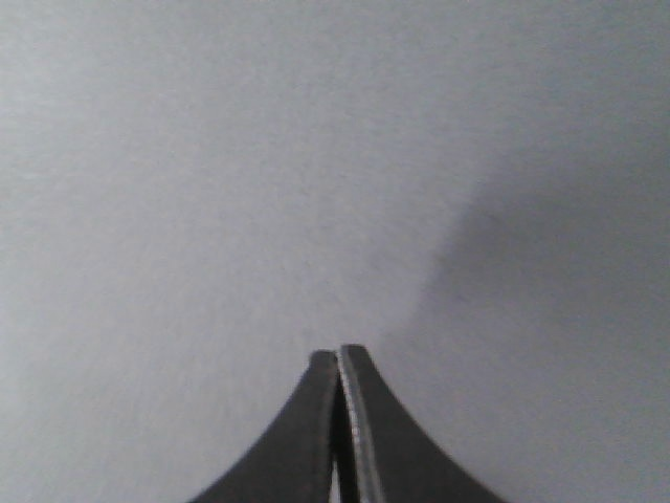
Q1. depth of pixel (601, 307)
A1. 17.3 cm

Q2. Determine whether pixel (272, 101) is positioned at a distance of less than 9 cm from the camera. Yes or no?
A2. no

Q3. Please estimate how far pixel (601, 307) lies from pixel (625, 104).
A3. 6.8 cm

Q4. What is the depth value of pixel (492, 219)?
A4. 18.1 cm

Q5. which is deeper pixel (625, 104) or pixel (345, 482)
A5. pixel (625, 104)

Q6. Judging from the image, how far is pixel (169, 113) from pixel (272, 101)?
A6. 4.0 cm

